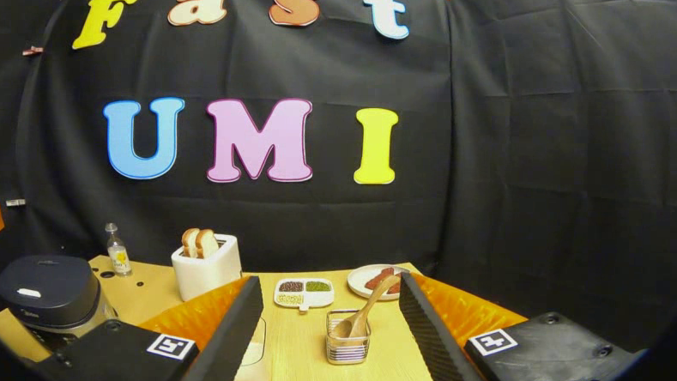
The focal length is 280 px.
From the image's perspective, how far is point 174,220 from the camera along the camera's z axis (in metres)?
0.896

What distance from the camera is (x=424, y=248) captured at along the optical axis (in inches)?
46.13

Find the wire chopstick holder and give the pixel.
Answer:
[347, 348]

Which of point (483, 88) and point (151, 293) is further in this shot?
point (483, 88)

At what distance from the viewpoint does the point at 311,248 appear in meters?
1.040

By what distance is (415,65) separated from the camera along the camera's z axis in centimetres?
103.0

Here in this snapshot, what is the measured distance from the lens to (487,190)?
1012mm

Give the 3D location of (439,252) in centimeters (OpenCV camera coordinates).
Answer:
(47.5, 34.3, 120.4)

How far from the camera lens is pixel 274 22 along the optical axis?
0.859 metres

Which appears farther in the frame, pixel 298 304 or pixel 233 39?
pixel 233 39

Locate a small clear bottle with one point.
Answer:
(118, 251)

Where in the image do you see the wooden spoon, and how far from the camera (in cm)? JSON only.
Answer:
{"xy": [365, 309], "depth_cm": 49.7}

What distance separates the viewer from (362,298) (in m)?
0.722

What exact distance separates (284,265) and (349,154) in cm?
55.0

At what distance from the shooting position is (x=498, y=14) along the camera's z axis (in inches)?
32.36

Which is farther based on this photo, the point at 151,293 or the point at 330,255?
the point at 330,255

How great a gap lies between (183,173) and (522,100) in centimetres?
133.2

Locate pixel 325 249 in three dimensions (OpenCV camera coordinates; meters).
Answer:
(-0.049, 0.264, 1.055)

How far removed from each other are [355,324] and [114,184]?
100.2 cm

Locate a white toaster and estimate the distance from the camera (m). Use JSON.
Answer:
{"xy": [205, 270], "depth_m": 0.592}

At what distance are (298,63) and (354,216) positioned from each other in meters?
0.704
